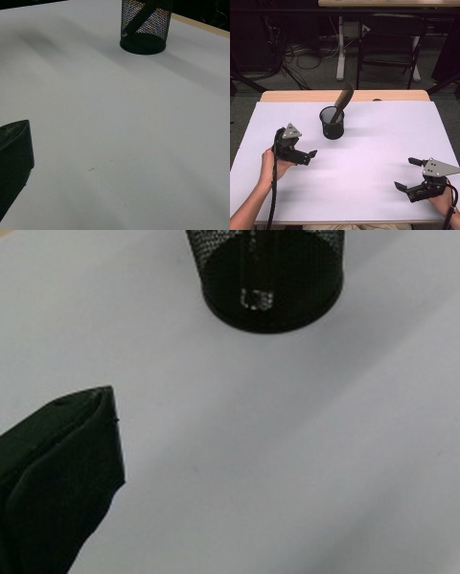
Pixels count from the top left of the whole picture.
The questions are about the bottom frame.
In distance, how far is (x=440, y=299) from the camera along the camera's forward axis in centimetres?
21.6

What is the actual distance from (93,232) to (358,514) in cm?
24.8

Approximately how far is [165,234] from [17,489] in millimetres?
244

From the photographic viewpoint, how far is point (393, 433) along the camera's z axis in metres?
0.183

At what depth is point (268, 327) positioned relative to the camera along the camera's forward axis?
0.722 feet

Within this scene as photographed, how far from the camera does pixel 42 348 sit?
24.4 centimetres

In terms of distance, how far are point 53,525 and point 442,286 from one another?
0.227 metres

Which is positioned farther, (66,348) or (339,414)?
(66,348)

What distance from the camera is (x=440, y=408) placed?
0.604 feet

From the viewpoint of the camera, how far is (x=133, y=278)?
0.262 meters

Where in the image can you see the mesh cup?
(271, 247)

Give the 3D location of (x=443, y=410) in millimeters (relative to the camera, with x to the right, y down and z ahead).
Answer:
(102, 4, 183)

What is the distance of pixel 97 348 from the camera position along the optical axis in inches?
9.36

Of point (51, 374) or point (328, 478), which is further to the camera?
point (51, 374)

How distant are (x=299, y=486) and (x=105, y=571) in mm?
87

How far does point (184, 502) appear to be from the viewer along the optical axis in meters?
0.185

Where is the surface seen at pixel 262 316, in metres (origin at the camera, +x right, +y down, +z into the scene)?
(0.018, -0.045, 0.216)

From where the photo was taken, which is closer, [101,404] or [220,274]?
[101,404]
